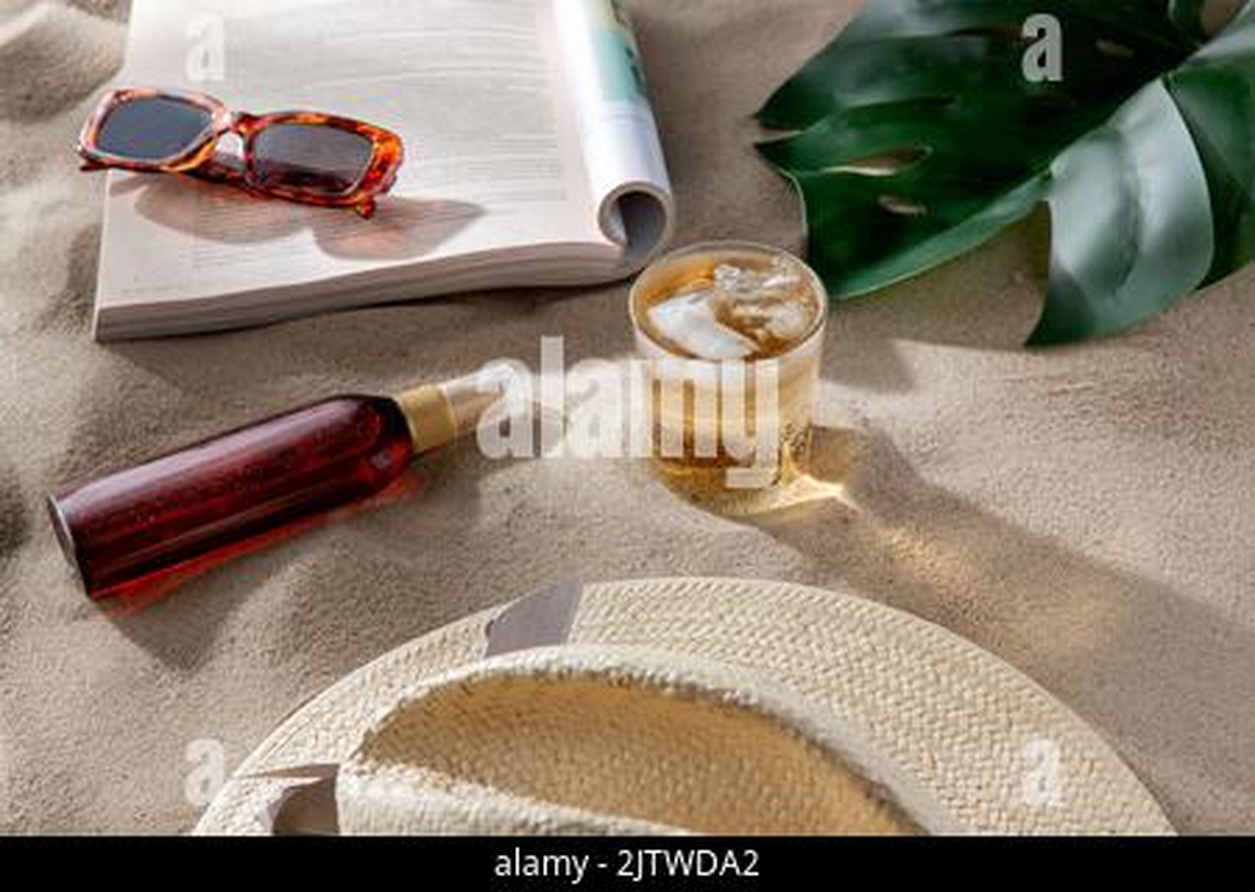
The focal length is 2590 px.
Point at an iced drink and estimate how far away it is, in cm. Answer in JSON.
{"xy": [729, 366], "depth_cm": 105.8}
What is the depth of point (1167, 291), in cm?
114.7
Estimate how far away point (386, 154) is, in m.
1.222
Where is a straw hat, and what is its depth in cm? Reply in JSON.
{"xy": [690, 731], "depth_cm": 80.0}
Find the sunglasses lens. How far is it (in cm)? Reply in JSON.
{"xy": [310, 157], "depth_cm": 123.3}
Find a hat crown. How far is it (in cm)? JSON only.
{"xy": [623, 754], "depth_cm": 80.3}
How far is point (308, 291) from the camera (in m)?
1.192
